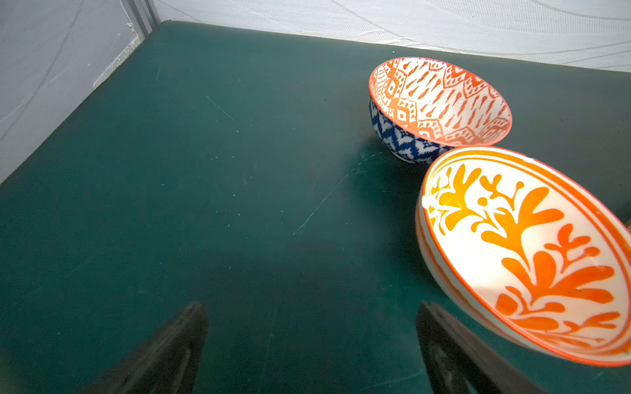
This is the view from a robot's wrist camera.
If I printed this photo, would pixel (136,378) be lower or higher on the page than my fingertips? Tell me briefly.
In the photo, pixel (136,378) appears lower than the fingertips.
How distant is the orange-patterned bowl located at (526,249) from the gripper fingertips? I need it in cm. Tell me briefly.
15.9cm in a straight line.
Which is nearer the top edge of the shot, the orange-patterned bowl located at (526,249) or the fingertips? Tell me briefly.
The orange-patterned bowl located at (526,249) is nearer the top of the shot than the fingertips.
